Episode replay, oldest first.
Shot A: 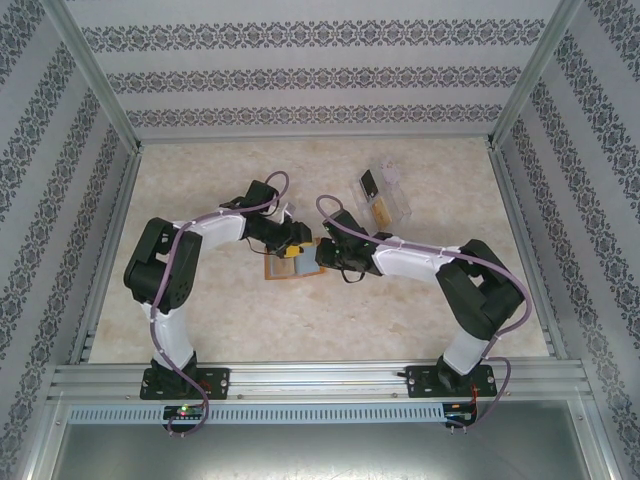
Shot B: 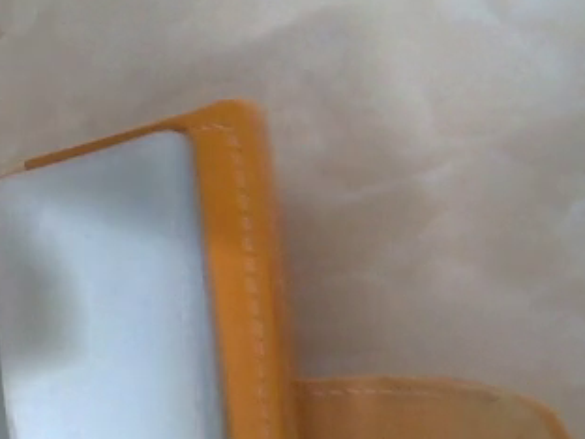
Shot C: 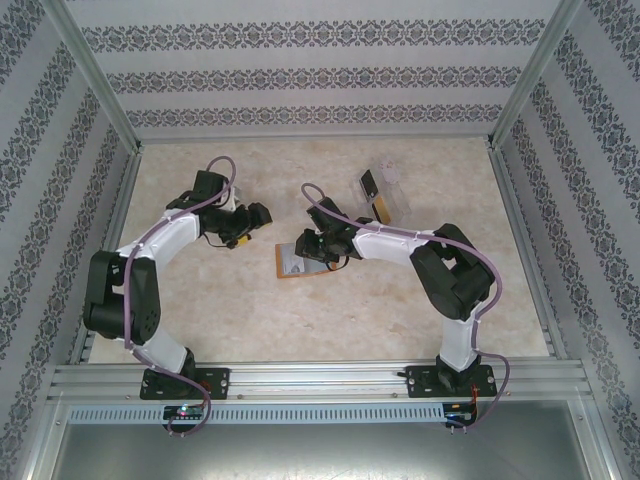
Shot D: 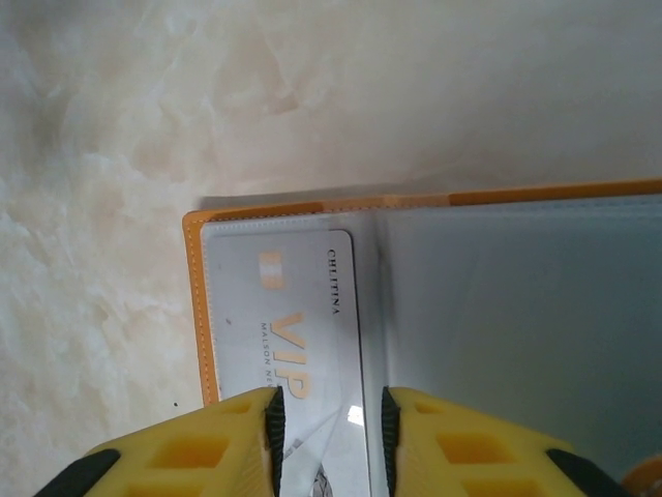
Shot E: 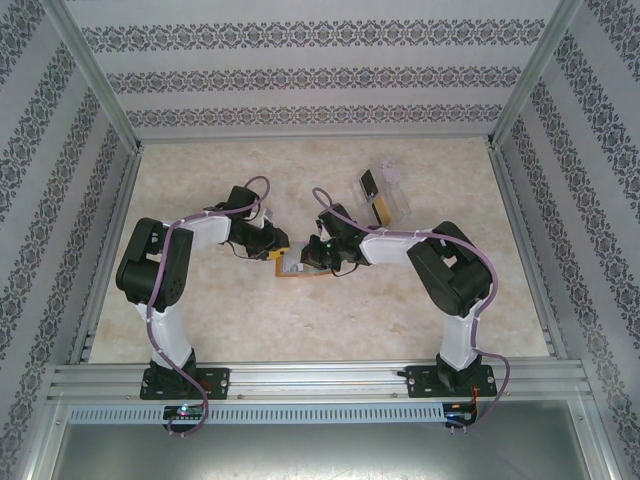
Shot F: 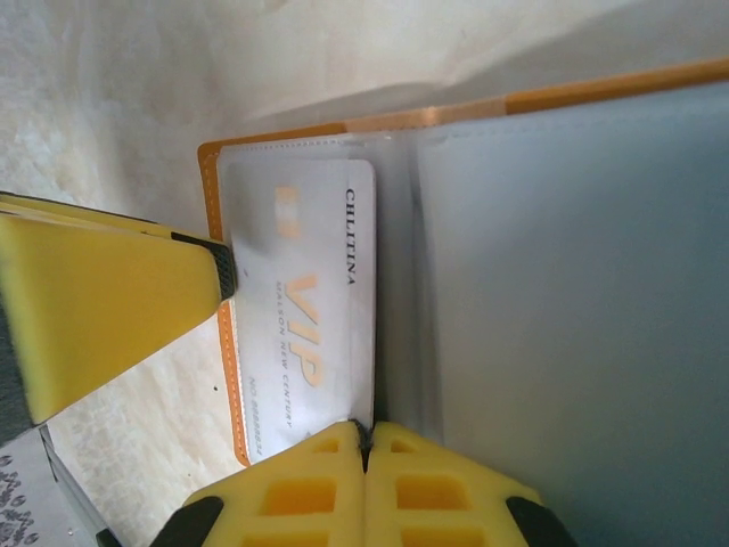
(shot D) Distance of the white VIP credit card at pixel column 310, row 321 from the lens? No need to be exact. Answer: 12cm, roughly.
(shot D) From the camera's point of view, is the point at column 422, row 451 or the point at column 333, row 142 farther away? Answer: The point at column 333, row 142, it's more distant.
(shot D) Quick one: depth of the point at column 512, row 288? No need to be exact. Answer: About 9cm from the camera.
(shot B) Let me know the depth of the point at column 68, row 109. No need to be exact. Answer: The point at column 68, row 109 sits about 15cm away.
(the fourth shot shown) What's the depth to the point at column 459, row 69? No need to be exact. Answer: I'd say 10cm.
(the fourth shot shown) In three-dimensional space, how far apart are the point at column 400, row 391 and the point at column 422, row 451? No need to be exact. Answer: 2cm
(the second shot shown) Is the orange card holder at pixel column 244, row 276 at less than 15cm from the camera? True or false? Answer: True.
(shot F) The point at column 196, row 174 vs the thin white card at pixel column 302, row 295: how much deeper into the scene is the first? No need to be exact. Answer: About 4cm.
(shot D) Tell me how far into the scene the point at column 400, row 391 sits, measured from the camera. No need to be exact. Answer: Roughly 9cm.
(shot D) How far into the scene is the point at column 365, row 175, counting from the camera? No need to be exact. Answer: I'd estimate 11cm.
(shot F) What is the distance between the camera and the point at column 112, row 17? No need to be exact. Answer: I'd say 15cm.
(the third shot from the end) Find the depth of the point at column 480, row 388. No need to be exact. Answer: Around 10cm.
